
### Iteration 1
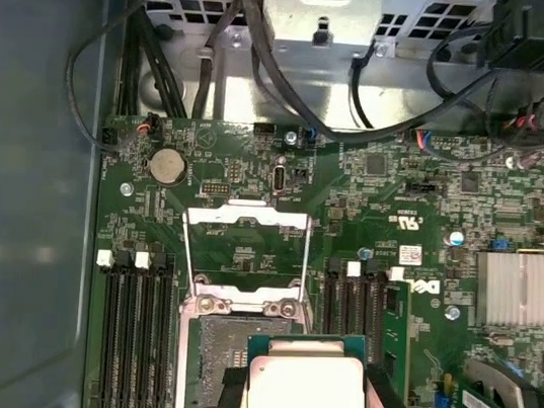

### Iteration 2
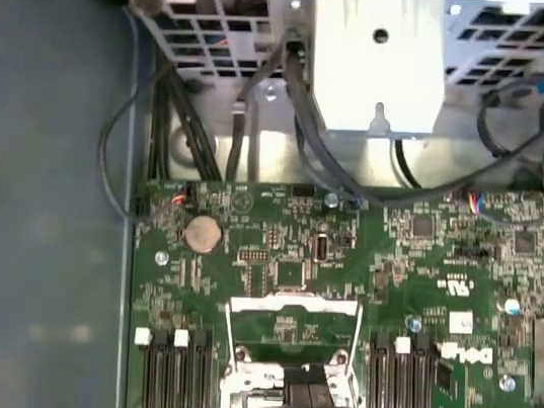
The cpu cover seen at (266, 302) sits 0.221m from the camera.
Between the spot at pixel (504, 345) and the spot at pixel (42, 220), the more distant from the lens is the spot at pixel (504, 345).
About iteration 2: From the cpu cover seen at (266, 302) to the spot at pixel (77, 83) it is 0.140m.
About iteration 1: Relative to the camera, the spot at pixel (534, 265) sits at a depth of 0.227m.
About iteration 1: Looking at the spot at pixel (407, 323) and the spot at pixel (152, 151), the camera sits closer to the spot at pixel (407, 323).
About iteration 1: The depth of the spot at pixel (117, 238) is 0.234m.
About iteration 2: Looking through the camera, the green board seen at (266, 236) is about 0.226m away.
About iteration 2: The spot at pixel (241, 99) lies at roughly 0.245m from the camera.
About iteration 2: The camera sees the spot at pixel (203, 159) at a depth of 0.242m.
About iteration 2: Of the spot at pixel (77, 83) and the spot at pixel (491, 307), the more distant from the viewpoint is the spot at pixel (491, 307).
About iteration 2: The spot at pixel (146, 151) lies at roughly 0.245m from the camera.
